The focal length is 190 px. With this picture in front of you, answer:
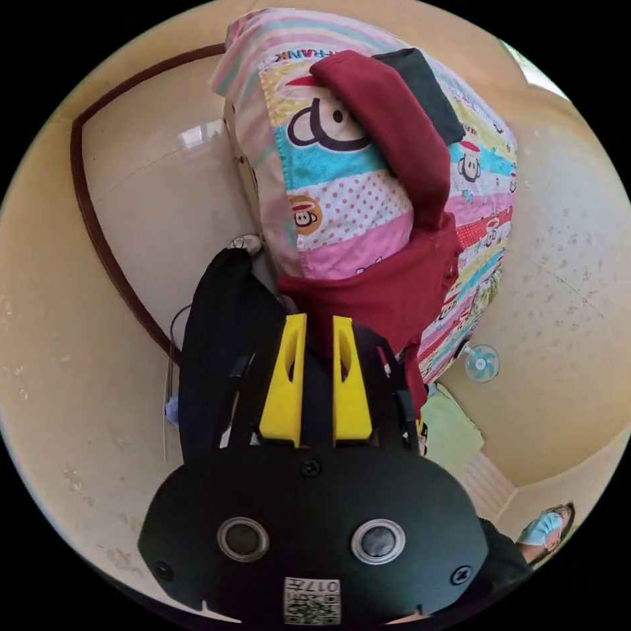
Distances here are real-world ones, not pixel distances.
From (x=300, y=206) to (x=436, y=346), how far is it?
46.08 inches

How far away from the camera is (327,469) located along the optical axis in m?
0.045

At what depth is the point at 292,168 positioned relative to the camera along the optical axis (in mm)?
247

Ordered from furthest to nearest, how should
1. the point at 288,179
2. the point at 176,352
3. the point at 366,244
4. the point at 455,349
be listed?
the point at 455,349, the point at 176,352, the point at 366,244, the point at 288,179

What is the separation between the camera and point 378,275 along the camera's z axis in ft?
1.362

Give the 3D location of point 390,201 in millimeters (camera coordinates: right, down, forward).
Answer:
(157, -242, 339)

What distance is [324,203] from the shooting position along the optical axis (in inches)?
11.19

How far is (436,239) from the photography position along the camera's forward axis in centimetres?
41.8

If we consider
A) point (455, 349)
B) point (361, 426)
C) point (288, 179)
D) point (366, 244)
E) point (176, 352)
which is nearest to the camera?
point (361, 426)

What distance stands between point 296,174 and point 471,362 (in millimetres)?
2108

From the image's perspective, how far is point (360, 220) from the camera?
0.329 metres

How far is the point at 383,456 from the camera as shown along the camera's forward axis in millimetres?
47

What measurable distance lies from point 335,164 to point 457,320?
4.135ft

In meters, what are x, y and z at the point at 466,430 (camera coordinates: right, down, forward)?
(2.104, 1.576, 1.796)

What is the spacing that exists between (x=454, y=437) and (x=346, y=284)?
2855 mm

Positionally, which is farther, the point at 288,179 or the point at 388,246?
the point at 388,246

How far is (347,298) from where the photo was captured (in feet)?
1.359

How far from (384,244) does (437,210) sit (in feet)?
0.524

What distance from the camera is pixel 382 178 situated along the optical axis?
0.983 feet

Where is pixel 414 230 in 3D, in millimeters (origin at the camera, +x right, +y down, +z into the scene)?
(256, -225, 425)

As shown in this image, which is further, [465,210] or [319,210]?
[465,210]

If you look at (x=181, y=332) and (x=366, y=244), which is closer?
(x=366, y=244)

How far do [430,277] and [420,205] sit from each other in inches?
8.90
